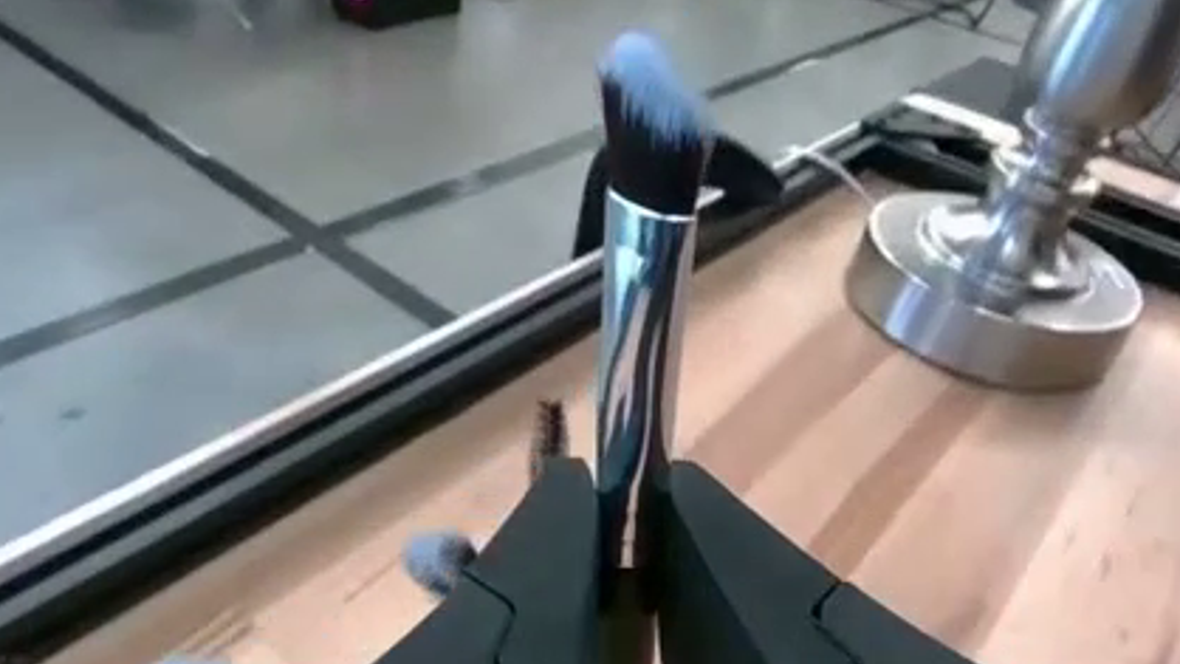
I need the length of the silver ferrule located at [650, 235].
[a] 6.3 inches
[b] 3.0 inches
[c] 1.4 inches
c
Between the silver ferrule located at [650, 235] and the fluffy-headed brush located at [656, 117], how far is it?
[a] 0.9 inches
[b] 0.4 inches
b
